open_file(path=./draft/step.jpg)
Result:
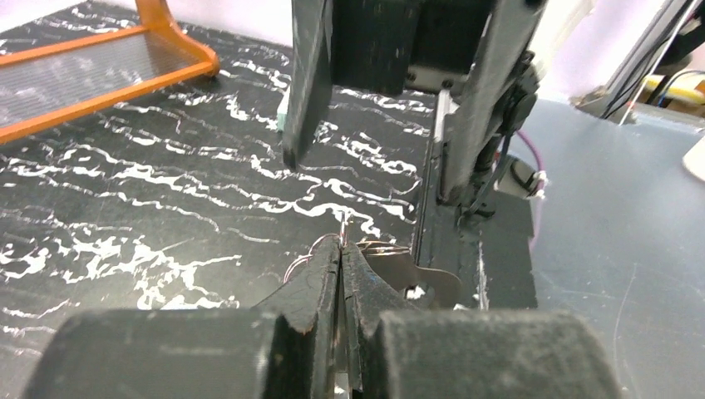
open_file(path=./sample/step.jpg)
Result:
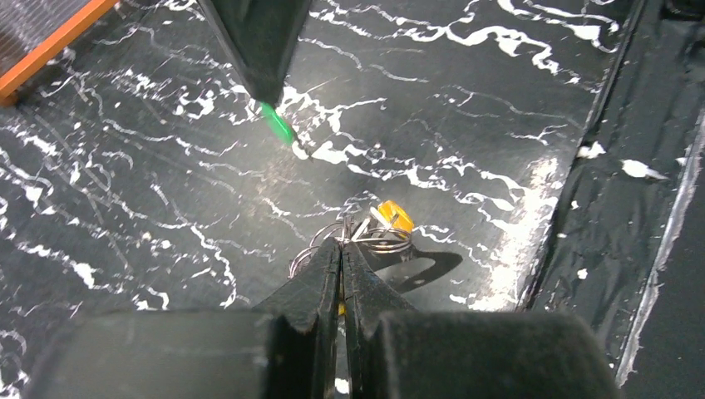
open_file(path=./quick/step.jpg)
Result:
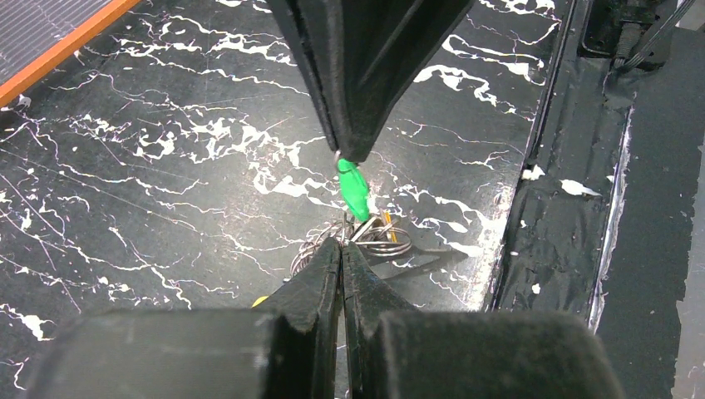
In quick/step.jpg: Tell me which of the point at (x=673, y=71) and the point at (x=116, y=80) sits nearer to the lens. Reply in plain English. Closer: the point at (x=673, y=71)
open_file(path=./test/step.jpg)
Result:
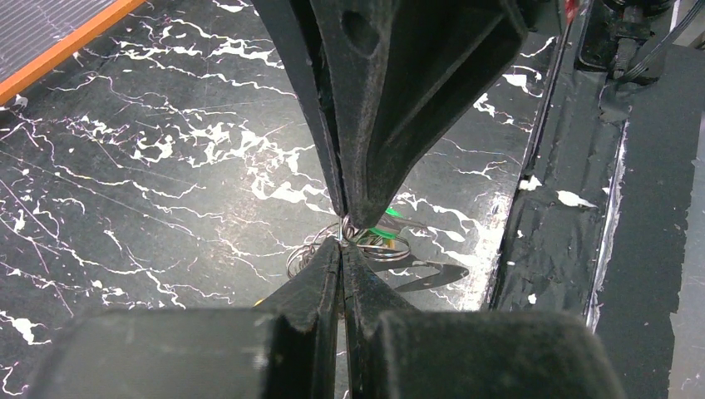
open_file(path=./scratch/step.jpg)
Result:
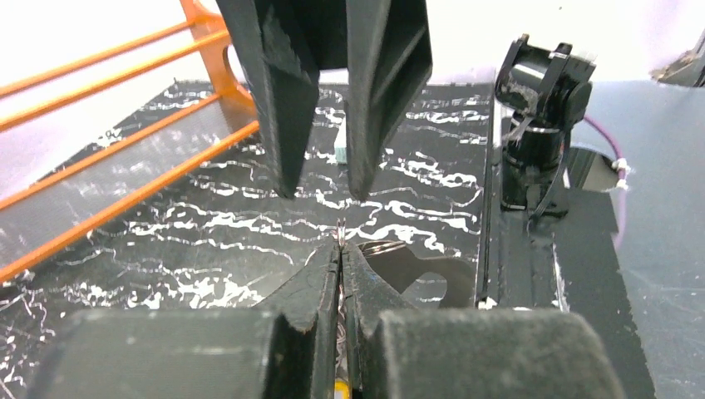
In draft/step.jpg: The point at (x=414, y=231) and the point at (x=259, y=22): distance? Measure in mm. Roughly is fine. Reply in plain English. Around 539 millimetres, point to point.
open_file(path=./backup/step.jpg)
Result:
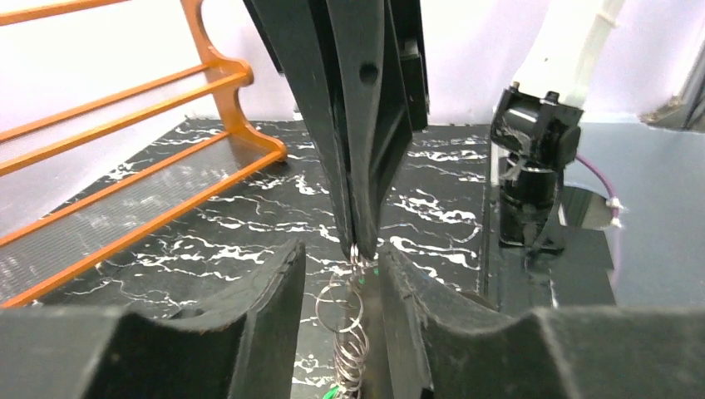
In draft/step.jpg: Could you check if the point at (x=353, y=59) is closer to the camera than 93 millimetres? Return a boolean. false
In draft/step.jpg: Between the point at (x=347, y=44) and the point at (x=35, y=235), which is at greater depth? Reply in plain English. The point at (x=35, y=235) is further away.
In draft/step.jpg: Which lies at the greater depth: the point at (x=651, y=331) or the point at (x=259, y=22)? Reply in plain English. The point at (x=259, y=22) is the more distant one.
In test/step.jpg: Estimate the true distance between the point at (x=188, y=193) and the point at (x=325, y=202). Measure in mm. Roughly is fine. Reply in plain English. Approximately 128 millimetres.
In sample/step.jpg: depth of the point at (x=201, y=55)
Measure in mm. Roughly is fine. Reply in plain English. It's roughly 359 millimetres from the lens.
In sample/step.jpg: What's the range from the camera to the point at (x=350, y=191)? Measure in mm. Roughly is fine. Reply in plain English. Depth: 299 millimetres.
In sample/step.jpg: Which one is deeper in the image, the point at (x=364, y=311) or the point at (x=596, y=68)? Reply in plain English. My answer is the point at (x=596, y=68).
